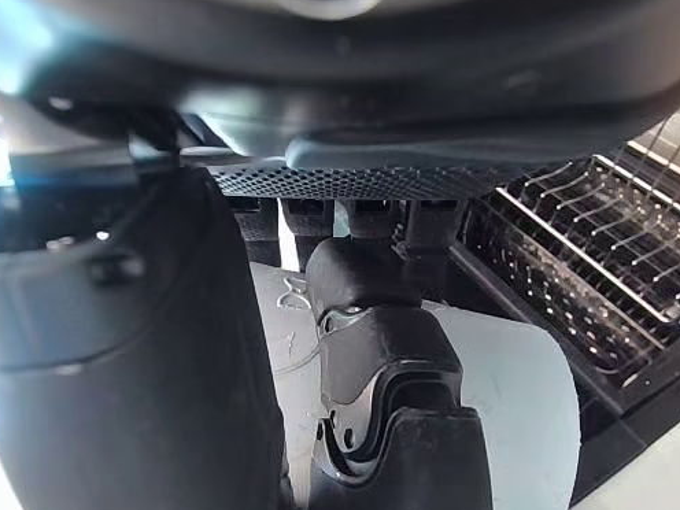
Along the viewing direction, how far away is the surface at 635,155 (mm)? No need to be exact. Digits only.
475
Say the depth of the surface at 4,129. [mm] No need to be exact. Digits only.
49
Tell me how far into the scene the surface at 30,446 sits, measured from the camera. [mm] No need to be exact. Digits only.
51
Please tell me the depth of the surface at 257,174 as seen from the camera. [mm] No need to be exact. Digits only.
80
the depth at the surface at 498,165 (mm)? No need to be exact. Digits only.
66
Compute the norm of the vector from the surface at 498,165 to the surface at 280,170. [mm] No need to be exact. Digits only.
38
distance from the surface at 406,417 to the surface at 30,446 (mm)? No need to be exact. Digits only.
59
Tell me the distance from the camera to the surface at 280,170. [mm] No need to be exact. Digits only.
79
